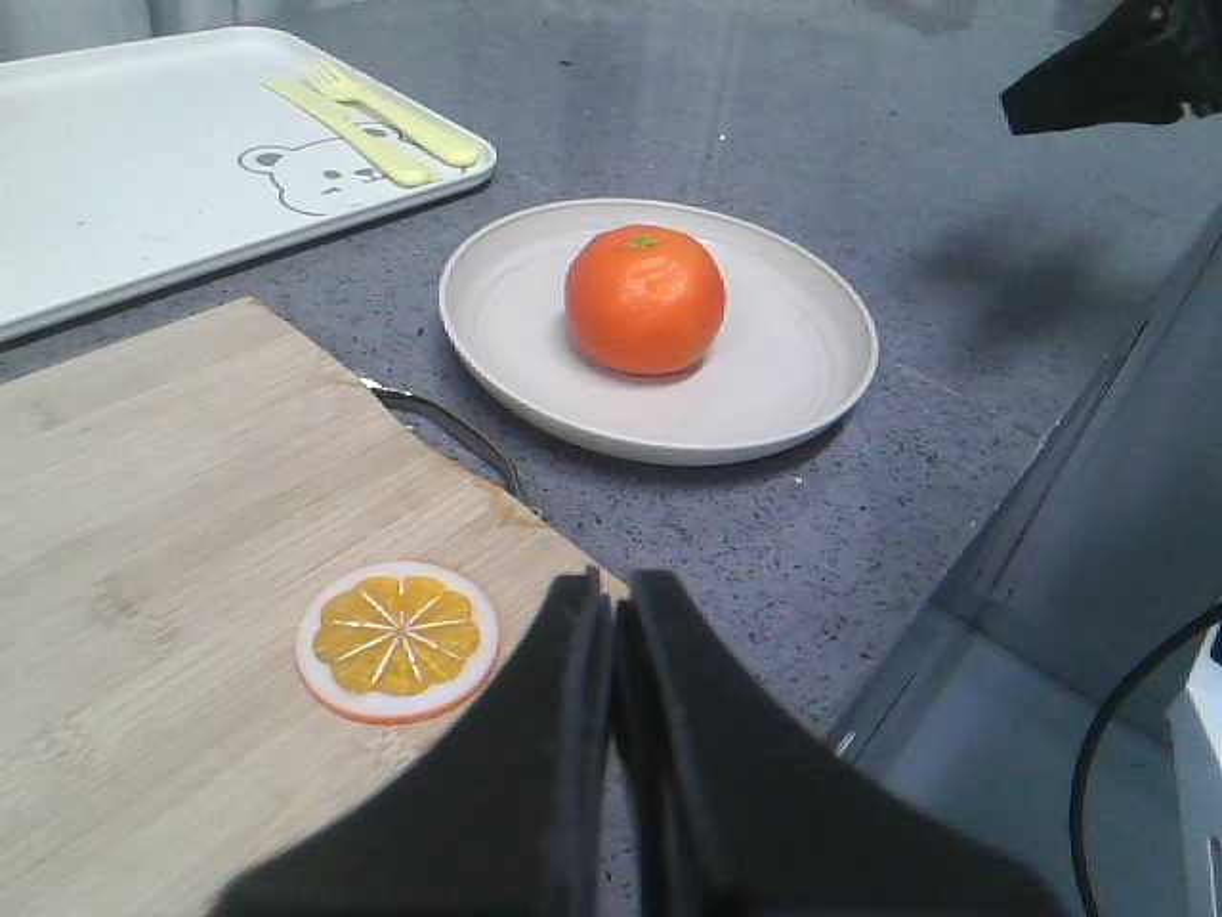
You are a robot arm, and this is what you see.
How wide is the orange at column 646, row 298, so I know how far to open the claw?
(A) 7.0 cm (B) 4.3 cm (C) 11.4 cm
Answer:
A
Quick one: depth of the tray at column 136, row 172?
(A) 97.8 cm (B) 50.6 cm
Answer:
B
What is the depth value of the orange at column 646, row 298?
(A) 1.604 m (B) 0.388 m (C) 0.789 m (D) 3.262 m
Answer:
B
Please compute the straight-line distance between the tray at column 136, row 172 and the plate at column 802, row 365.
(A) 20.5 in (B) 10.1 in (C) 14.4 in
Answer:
C
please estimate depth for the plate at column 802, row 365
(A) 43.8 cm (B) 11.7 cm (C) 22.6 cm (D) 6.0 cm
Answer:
A
